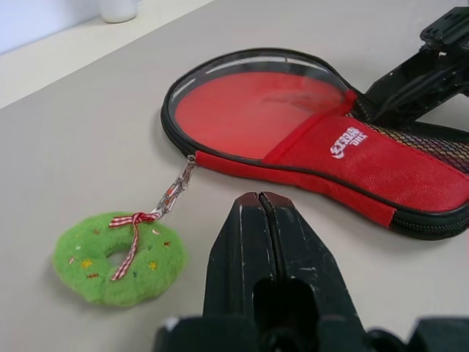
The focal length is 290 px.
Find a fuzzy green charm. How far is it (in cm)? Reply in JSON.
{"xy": [83, 267], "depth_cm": 15.8}
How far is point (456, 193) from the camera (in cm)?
17.1
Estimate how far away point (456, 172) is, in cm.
18.1
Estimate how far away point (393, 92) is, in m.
0.229
